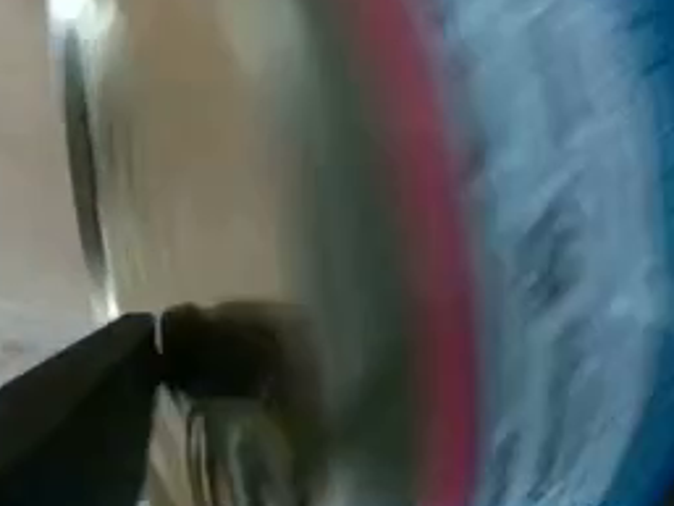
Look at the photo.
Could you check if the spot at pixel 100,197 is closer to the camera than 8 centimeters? Nope
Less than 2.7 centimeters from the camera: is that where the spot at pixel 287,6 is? Nope
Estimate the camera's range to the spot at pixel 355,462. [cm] 6.8
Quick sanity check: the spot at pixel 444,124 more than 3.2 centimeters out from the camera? Yep
